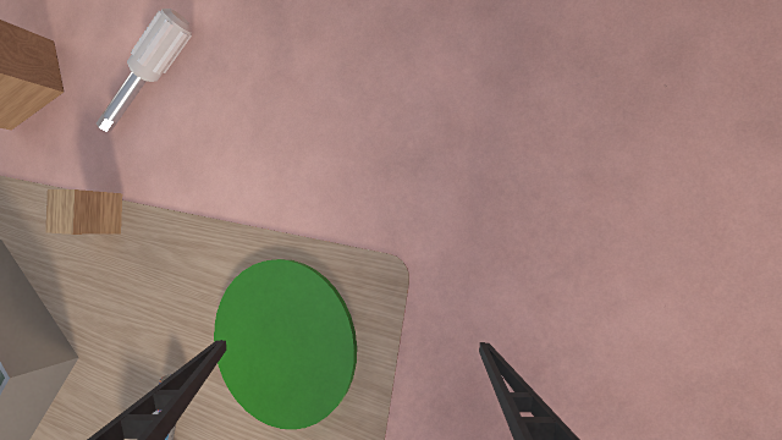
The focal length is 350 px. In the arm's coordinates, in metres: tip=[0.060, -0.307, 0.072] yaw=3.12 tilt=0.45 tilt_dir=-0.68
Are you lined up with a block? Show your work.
Block: at (83, 212)
Going straight down, the gripper lands at: (391, 318)
Offset right in the picture ≈ -0.209 m
Offset up in the picture ≈ 0.055 m
Picture right, in the arm's axes = (cos(yaw), sin(yaw)) = (cos(3.12), sin(3.12)) = (-1.000, 0.022)
Picture up, in the arm's axes = (-sin(yaw), cos(yaw)) = (-0.022, -1.000)
Move = offset right × picture right + offset up × picture up = -0.209 × (-1.000, 0.022) + 0.055 × (-0.022, -1.000) = (0.208, -0.060) m
Goal = tip + move = (0.060, -0.307) + (0.208, -0.060) = (0.268, -0.367) m
Distance to move = √(0.208² + (-0.060)²) = 0.216 m
Lined up (within 0.02 m)? 0.216 ≥ 0.02, so no
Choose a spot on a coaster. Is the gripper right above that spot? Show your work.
Coaster: at (286, 344)
Going straight down, the gripper lands at: (391, 318)
Offset right in the picture ≈ -0.062 m
Offset up in the picture ≈ -0.019 m
Picture right, in the arm's axes = (cos(yaw), sin(yaw)) = (cos(3.12), sin(3.12)) = (-1.000, 0.022)
Picture up, in the arm's axes = (-sin(yaw), cos(yaw)) = (-0.022, -1.000)
Move = offset right × picture right + offset up × picture up = -0.062 × (-1.000, 0.022) + (-0.019) × (-0.022, -1.000) = (0.062, 0.018) m
Goal = tip + move = (0.060, -0.307) + (0.062, 0.018) = (0.122, -0.289) m
Distance to move = √(0.062² + 0.018²) = 0.065 m
Lined up (within 0.02 m)? 0.065 ≥ 0.02, so no
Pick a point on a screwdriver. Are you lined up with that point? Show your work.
Screwdriver: at (148, 61)
Going straight down, the gripper lands at: (391, 318)
Offset right in the picture ≈ -0.164 m
Offset up in the picture ≈ 0.153 m
Picture right, in the arm's axes = (cos(yaw), sin(yaw)) = (cos(3.12), sin(3.12)) = (-1.000, 0.022)
Picture up, in the arm's axes = (-sin(yaw), cos(yaw)) = (-0.022, -1.000)
Move = offset right × picture right + offset up × picture up = -0.164 × (-1.000, 0.022) + 0.153 × (-0.022, -1.000) = (0.161, -0.157) m
Goal = tip + move = (0.060, -0.307) + (0.161, -0.157) = (0.221, -0.464) m
Distance to move = √(0.161² + (-0.157)²) = 0.225 m
Lined up (within 0.02 m)? 0.225 ≥ 0.02, so no
